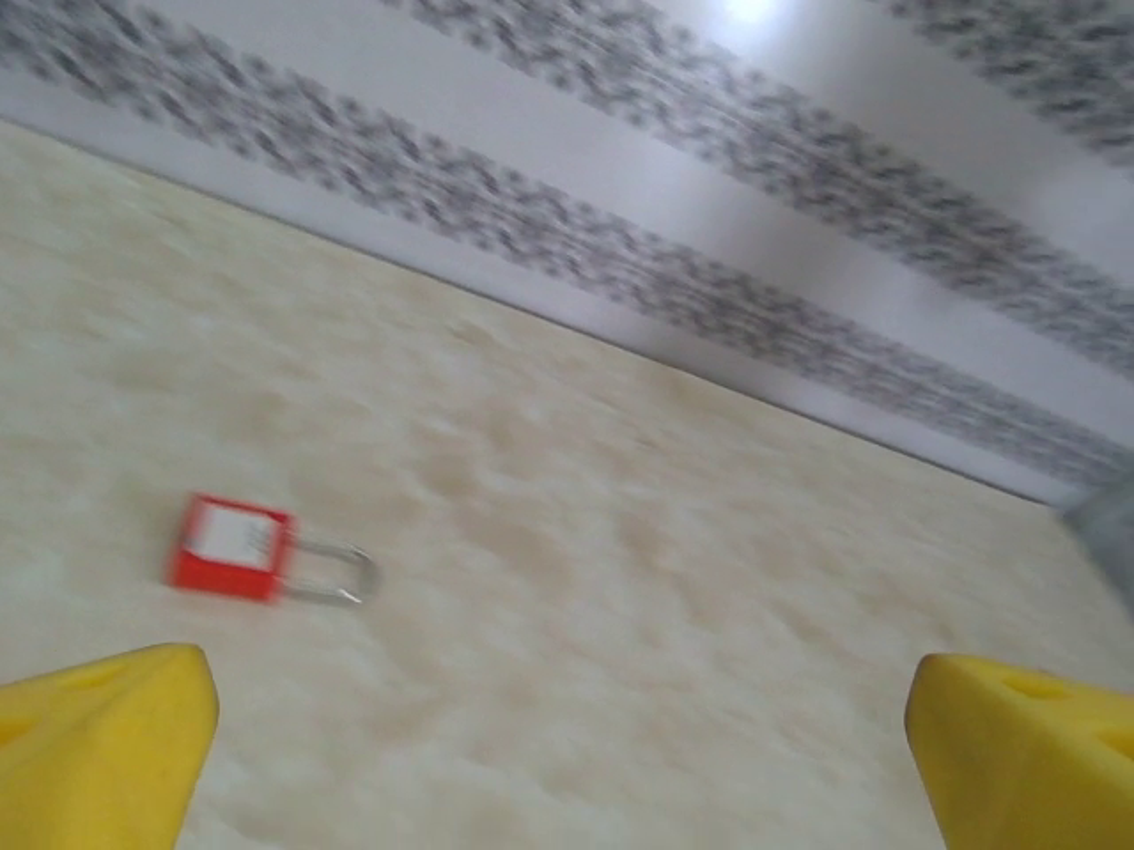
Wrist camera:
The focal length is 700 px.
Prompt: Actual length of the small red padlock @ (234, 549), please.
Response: approx. 0.093 meters

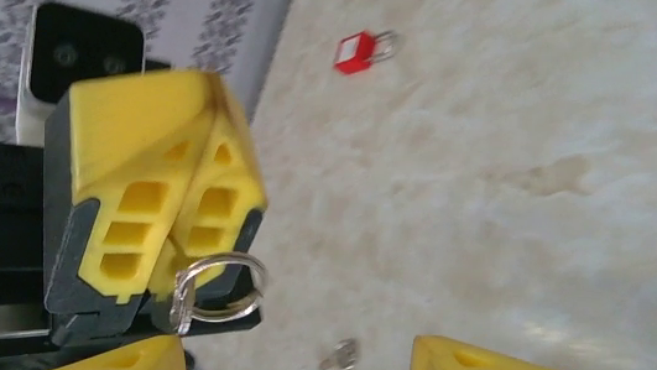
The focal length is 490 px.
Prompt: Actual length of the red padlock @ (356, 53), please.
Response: approx. 0.073 meters

